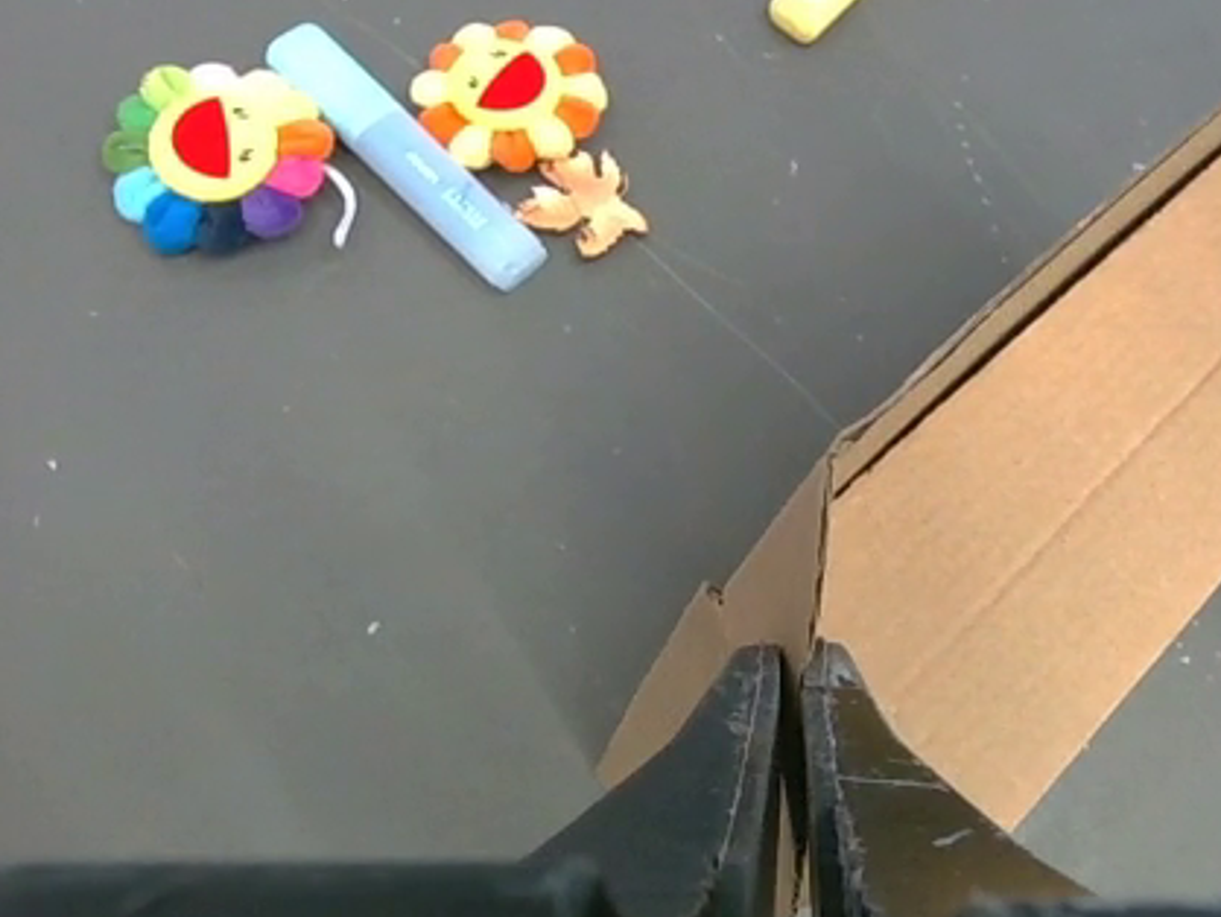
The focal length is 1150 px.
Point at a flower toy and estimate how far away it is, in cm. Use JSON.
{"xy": [512, 91], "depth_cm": 40.2}
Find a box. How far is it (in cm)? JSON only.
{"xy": [1017, 530], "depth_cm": 20.5}
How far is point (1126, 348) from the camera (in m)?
0.225
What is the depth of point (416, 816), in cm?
33.1
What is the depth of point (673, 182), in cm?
43.2
